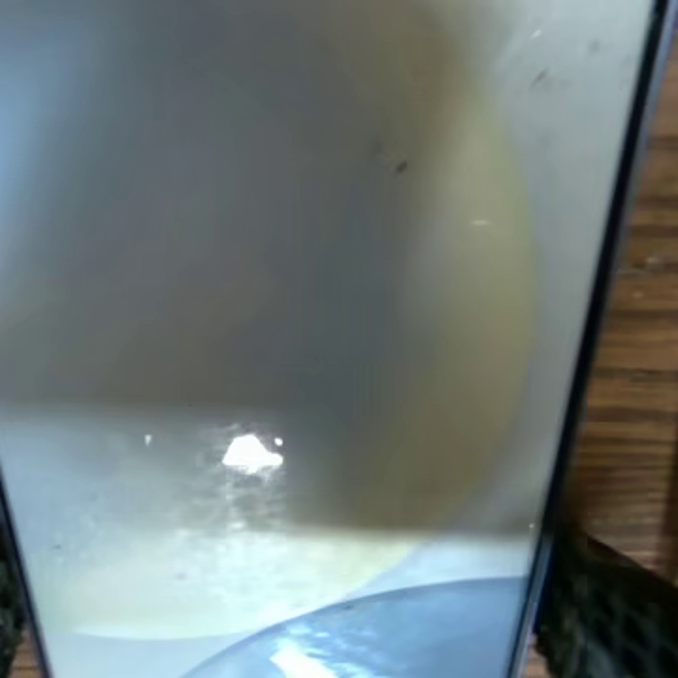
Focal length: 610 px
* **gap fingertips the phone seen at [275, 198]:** 0.06 m.
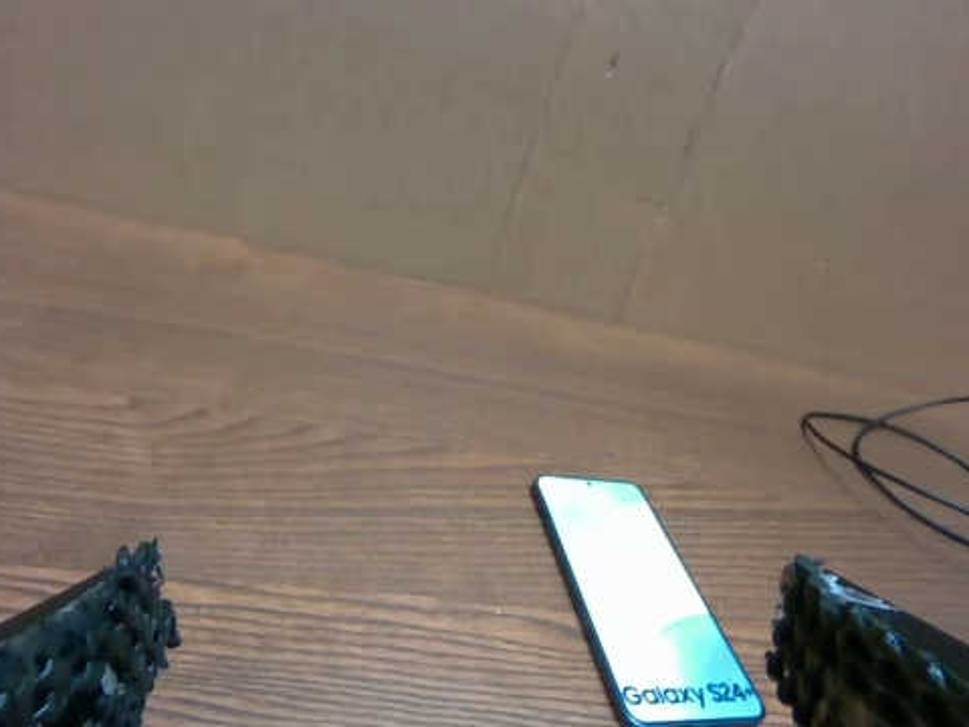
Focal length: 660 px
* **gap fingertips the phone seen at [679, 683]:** 0.25 m.
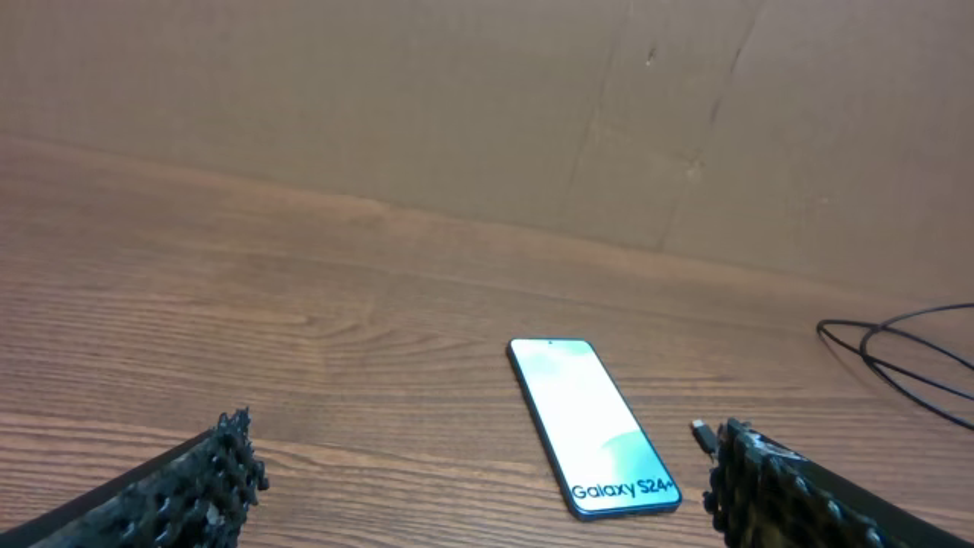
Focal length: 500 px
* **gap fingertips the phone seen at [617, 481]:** 0.24 m.
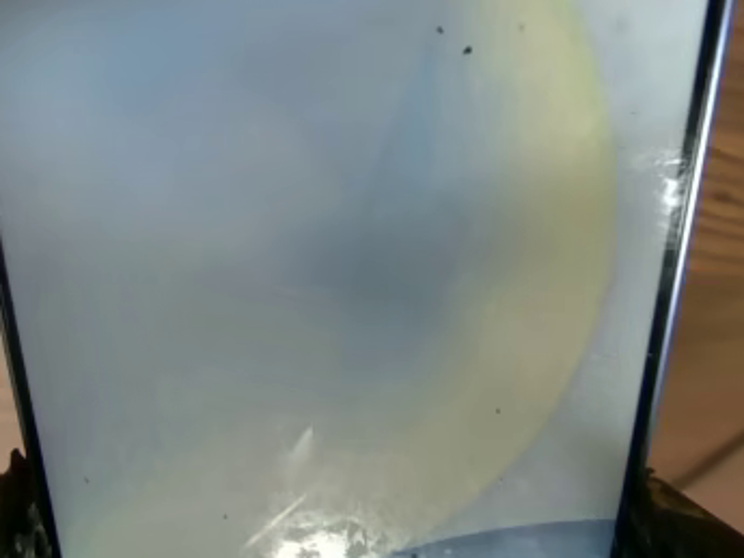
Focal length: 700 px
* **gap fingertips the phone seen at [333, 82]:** 0.06 m.
